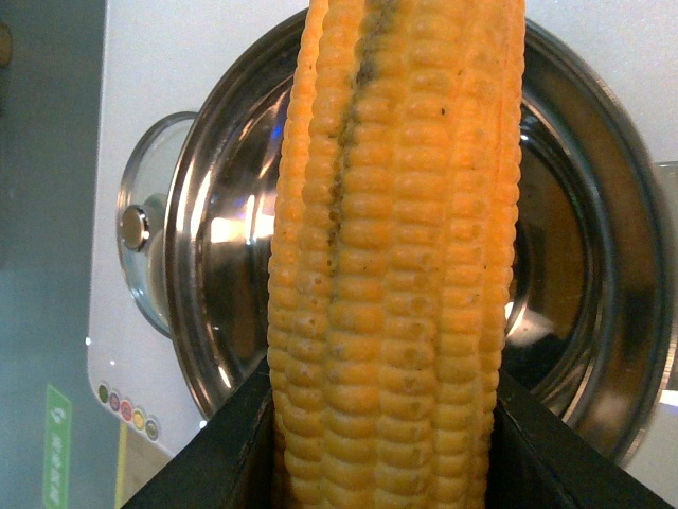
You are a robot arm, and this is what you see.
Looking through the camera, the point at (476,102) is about 6.8 centimetres away.
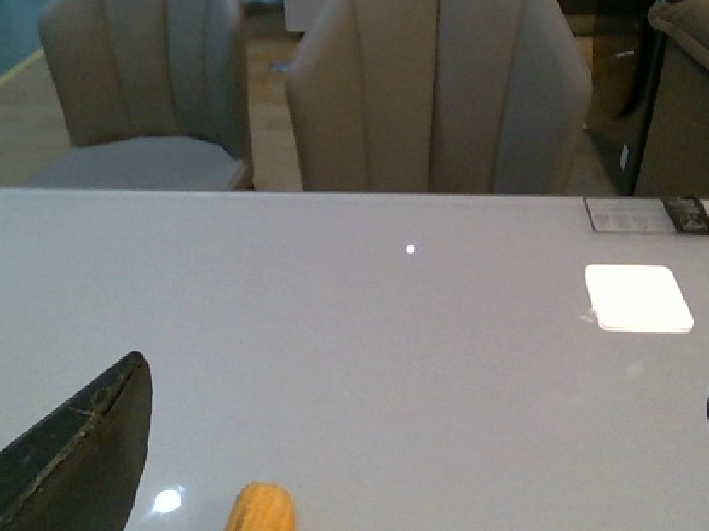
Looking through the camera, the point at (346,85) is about 101.5 centimetres away.
